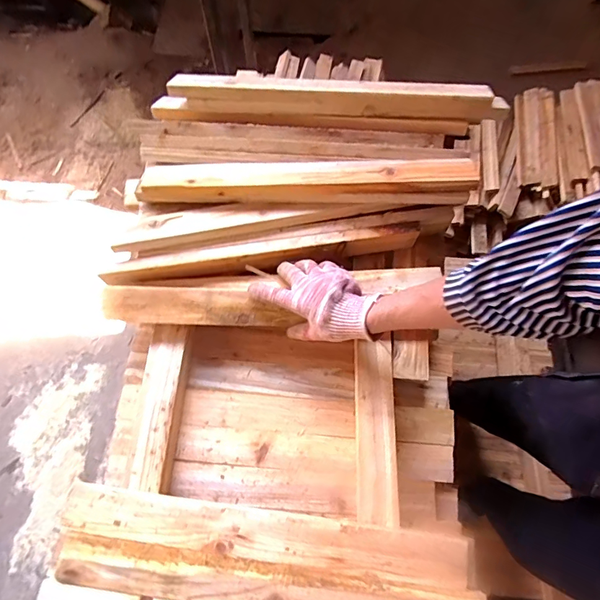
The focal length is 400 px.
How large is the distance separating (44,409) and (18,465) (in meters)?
0.24

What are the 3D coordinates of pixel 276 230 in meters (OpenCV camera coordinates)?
(-0.034, -0.105, 0.626)

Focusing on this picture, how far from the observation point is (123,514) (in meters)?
0.49

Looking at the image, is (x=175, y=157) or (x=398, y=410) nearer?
(x=398, y=410)

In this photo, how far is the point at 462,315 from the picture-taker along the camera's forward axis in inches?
16.45

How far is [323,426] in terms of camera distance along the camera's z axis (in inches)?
23.09

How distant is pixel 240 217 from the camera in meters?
0.63

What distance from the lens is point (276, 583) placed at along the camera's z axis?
0.45m

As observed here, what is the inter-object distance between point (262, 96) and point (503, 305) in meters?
0.50

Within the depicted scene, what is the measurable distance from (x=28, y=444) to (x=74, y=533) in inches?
62.46

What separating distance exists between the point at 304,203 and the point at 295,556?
1.567ft

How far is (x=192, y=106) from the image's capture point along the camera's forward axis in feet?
2.24

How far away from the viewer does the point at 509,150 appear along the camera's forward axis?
1594 mm

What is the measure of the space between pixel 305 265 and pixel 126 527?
40.2cm

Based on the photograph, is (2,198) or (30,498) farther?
(2,198)

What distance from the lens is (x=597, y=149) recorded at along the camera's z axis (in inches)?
54.54

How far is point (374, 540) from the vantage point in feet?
1.53

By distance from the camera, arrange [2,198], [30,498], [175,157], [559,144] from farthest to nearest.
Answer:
[2,198], [30,498], [559,144], [175,157]

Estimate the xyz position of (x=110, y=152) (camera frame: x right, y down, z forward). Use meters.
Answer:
(-1.089, -0.850, 2.439)

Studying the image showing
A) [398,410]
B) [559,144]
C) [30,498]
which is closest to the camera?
[398,410]

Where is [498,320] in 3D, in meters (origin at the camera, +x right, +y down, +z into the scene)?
(0.196, 0.020, 0.391)

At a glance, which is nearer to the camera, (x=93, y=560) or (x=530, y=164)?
(x=93, y=560)

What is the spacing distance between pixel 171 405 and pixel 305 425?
0.641 ft
